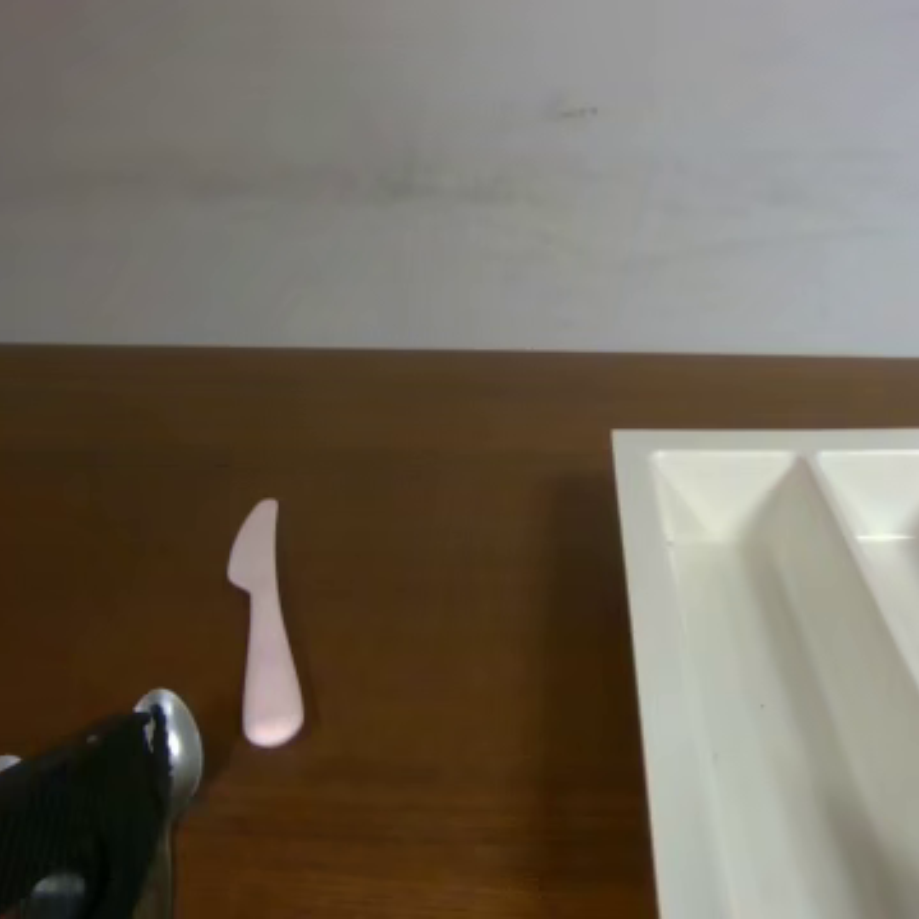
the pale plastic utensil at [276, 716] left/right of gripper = left
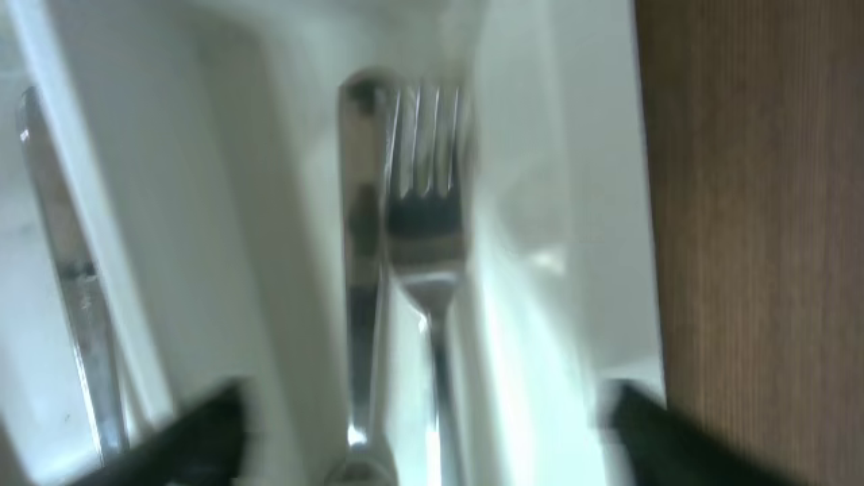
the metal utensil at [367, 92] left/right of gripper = left
